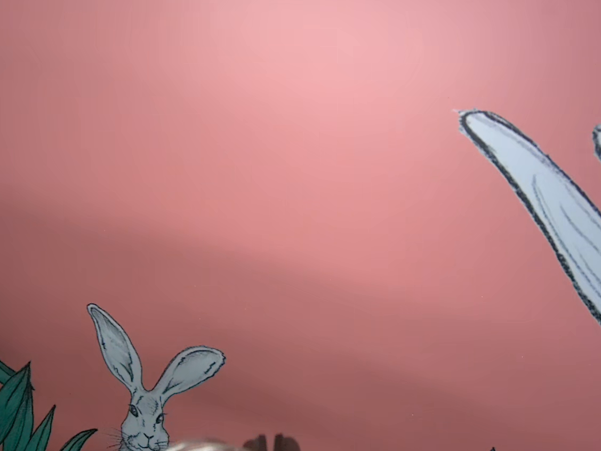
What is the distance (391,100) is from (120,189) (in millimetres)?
263

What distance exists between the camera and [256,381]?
0.386m

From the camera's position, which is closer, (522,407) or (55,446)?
(522,407)

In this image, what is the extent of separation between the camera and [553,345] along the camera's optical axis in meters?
0.342

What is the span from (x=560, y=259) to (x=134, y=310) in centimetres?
41.1

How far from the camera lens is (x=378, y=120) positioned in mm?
313

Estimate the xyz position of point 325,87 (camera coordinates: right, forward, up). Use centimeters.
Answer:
(1.8, 31.0, 10.5)

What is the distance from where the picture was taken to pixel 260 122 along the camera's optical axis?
320 mm

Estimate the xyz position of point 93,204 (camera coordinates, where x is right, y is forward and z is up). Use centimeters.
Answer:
(-21.5, 35.2, 2.0)

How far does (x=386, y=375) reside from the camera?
0.368 meters

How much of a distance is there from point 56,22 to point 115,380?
1.173ft

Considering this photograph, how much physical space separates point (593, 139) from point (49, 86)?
46.3 centimetres

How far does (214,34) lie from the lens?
0.306 meters

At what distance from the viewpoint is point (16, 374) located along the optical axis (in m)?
0.417

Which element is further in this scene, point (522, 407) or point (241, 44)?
point (522, 407)

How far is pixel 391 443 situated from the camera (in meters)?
0.387

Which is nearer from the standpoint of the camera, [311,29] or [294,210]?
[311,29]

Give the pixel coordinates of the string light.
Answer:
[190,448]
